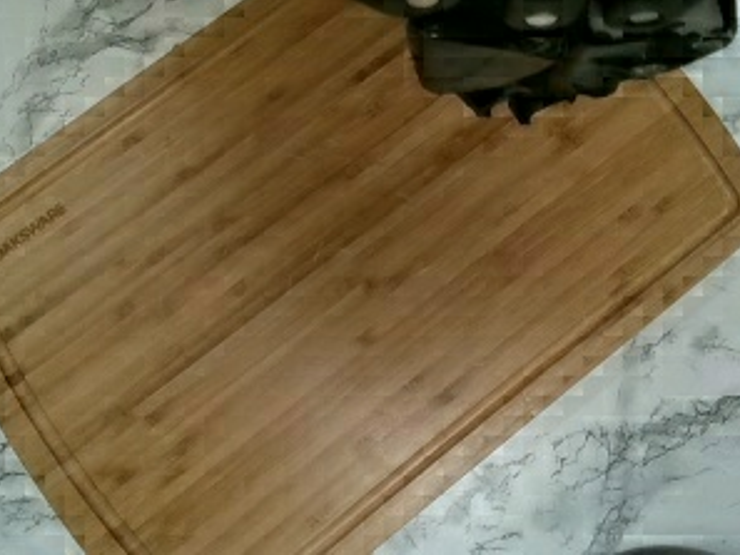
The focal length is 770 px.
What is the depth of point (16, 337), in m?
0.427
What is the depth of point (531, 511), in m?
0.403
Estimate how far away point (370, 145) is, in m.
0.442
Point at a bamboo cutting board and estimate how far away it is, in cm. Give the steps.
Location: (325, 282)
Opposite edges: (189, 41), (487, 455)
Apparent size = √((487 - 189)² + (455 - 41)²) = 510 px
True size ≈ 29.4 cm
Depth = focal length · true size / apparent size = 770 · 29.4 / 510 = 44.4 cm
